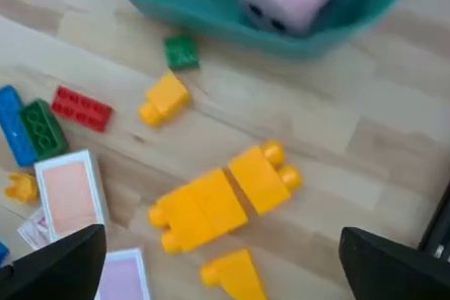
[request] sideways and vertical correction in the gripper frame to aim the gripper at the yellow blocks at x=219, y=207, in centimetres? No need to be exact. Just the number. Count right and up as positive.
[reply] [2, -9]
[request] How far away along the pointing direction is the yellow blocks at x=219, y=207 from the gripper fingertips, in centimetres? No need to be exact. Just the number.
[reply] 22
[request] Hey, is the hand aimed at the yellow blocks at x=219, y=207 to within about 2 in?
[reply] No
